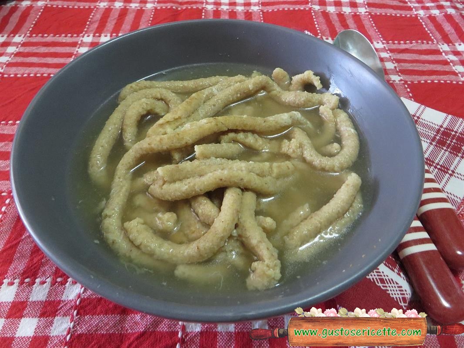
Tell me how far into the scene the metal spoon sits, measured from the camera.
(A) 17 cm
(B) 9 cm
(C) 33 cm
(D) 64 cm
C
